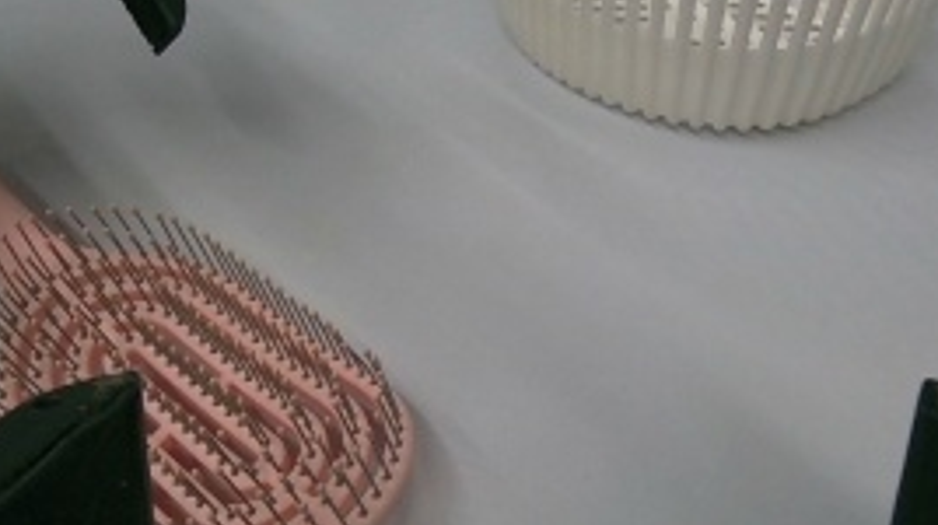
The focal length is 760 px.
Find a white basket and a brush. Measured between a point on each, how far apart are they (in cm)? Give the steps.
White basket: at (747, 40), depth ~ 20.8 cm
Brush: at (117, 292), depth ~ 19.9 cm
Difference across the image ~ 18.3 cm
Depth difference = 20.8 - 19.9 = 0.9 cm
Distance = sqrt(difference across the image**2 + depth difference**2) = sqrt(18.3**2 + 0.9**2) = 18.3 cm
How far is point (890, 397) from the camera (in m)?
0.175
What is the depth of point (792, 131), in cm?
23.6
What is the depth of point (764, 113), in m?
0.227
